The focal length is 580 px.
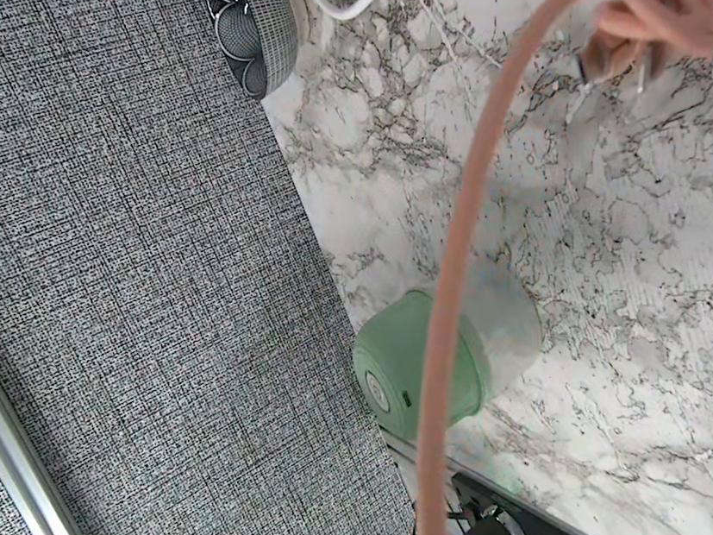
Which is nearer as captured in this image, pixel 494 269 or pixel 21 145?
pixel 494 269

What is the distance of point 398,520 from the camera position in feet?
2.88

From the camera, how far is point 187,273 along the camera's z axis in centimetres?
77.2

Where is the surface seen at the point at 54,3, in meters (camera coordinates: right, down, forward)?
(-0.337, -0.280, 0.730)

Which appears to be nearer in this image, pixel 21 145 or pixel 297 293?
pixel 21 145

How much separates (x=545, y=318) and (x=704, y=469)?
0.13 m

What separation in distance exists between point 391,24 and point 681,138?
0.24m

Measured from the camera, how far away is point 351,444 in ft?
2.78

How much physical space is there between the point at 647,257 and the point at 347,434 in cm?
63.1

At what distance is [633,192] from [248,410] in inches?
24.71

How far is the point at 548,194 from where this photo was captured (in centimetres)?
33.2

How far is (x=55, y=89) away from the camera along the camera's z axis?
0.73m

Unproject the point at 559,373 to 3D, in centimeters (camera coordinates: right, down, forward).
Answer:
(14.5, 7.0, 39.1)

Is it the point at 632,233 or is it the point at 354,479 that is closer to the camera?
the point at 632,233

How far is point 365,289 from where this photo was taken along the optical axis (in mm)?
677

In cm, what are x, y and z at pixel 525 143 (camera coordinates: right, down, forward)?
(10.1, -6.8, 33.3)

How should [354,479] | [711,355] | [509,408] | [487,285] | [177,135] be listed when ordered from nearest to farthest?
[711,355]
[487,285]
[509,408]
[177,135]
[354,479]

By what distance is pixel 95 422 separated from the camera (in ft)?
2.40

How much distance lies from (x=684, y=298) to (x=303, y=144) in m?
0.48

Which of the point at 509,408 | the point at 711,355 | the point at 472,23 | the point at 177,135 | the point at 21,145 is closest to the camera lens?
the point at 711,355

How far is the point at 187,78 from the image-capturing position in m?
0.78

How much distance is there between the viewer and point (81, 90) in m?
0.74

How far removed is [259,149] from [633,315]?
1.982 ft
